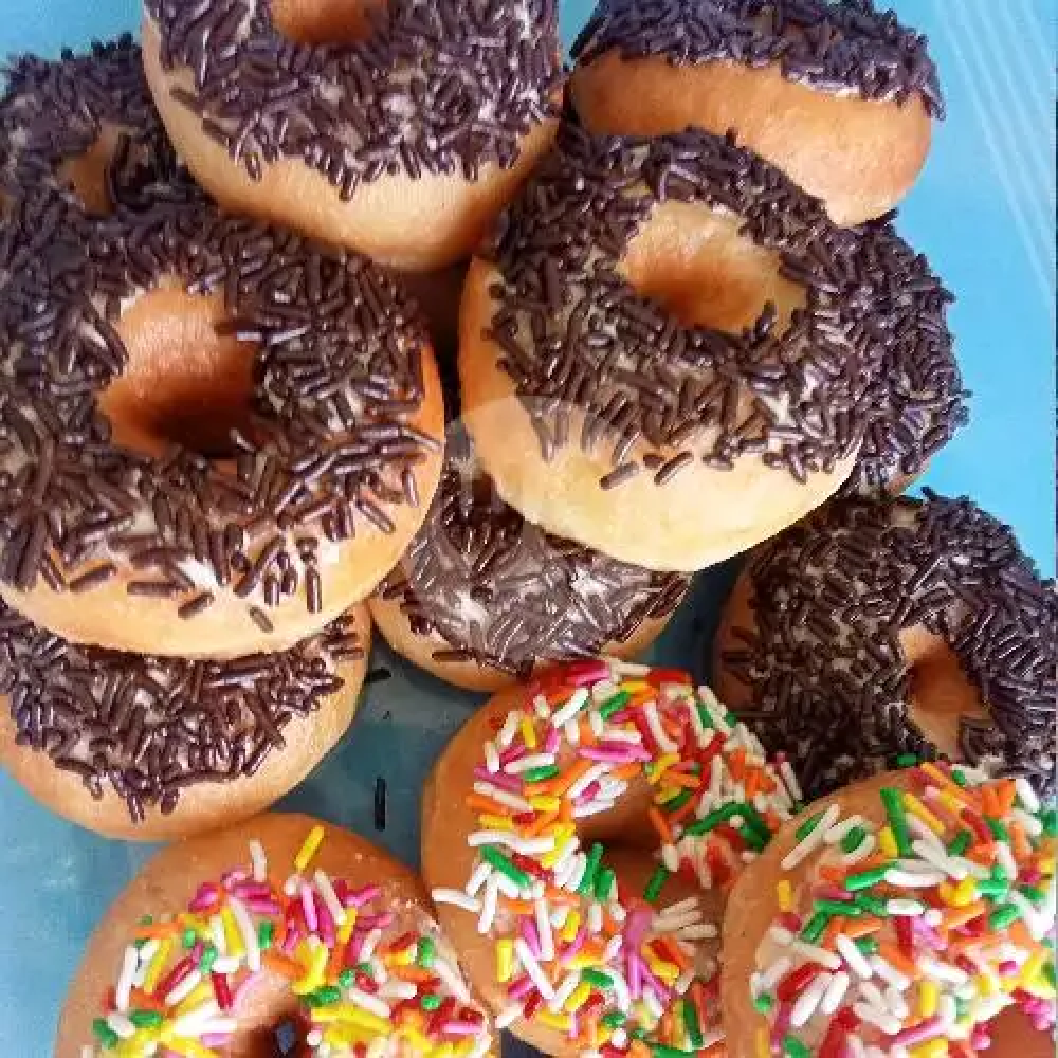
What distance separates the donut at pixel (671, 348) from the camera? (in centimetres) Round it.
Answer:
Its depth is about 32 centimetres.
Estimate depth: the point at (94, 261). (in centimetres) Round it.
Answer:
32 centimetres from the camera.
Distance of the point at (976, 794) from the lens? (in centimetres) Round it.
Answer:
Its depth is about 33 centimetres.
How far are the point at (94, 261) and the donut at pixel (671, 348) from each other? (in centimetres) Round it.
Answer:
About 10 centimetres, straight-line.
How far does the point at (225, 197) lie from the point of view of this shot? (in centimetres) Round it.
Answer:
That's 33 centimetres.
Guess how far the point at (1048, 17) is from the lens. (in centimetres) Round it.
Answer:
The point at (1048, 17) sits about 36 centimetres away.
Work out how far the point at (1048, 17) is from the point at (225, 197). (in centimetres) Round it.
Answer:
16 centimetres or so.
